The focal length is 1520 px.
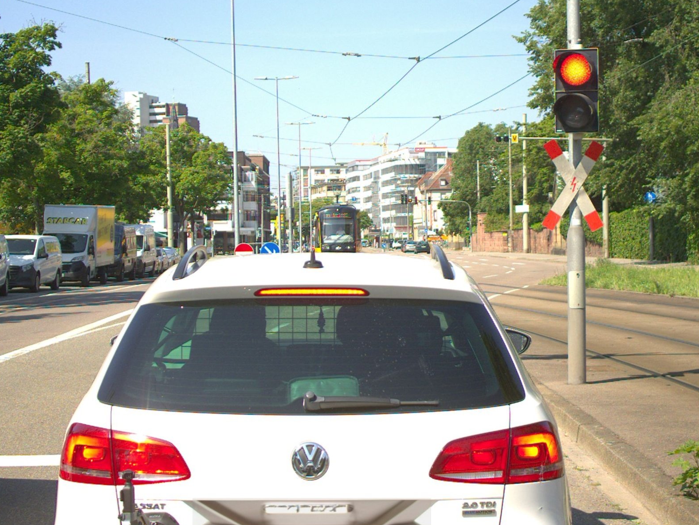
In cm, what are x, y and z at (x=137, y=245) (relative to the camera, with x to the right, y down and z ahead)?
(-932, -73, 6671)

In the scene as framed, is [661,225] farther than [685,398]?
Yes

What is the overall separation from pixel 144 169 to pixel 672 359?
59751 millimetres

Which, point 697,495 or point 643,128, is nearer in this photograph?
point 697,495

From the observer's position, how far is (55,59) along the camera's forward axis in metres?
55.1

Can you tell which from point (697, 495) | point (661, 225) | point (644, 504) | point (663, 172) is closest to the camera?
point (697, 495)

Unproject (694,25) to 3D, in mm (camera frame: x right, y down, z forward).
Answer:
(12516, -8530, 55003)

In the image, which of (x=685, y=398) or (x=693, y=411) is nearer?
(x=693, y=411)

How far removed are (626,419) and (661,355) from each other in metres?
6.19

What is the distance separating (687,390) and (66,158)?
2150 inches

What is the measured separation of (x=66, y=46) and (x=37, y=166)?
15.0ft

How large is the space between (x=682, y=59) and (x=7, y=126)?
24916 mm

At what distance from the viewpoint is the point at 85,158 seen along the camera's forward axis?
64.6 meters

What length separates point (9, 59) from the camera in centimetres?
5544

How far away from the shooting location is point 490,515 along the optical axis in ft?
14.6

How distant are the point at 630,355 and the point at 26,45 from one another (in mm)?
41904

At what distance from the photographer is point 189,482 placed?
15.0 feet

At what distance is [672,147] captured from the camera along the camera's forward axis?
5983 centimetres

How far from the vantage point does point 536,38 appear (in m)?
62.9

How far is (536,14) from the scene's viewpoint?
59.4 metres

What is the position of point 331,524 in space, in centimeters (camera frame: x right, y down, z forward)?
(-5, 75, 436)

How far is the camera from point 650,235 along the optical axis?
7308 centimetres

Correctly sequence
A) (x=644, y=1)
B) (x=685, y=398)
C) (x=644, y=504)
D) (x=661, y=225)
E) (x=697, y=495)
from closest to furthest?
(x=697, y=495) → (x=644, y=504) → (x=685, y=398) → (x=644, y=1) → (x=661, y=225)
